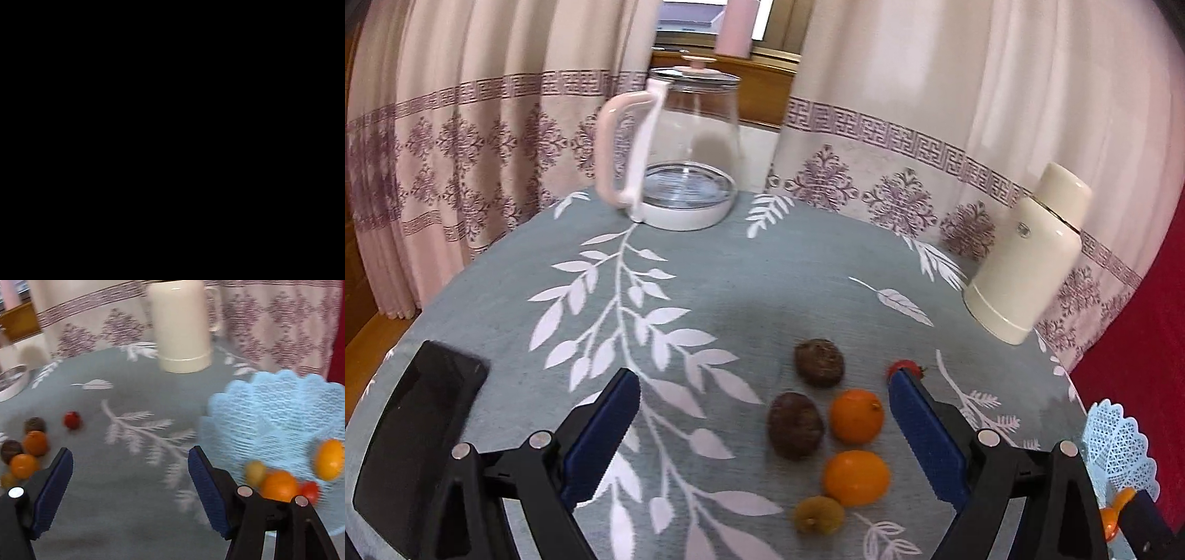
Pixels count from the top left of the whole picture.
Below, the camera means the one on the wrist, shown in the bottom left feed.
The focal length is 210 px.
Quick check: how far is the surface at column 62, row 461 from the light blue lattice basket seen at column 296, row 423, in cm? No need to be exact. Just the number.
27
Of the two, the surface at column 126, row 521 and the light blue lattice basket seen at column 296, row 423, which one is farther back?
light blue lattice basket seen at column 296, row 423
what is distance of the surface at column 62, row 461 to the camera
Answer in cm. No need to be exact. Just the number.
9
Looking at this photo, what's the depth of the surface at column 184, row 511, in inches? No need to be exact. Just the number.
8
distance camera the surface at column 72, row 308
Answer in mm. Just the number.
518
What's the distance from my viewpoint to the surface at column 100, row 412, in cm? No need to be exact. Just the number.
34
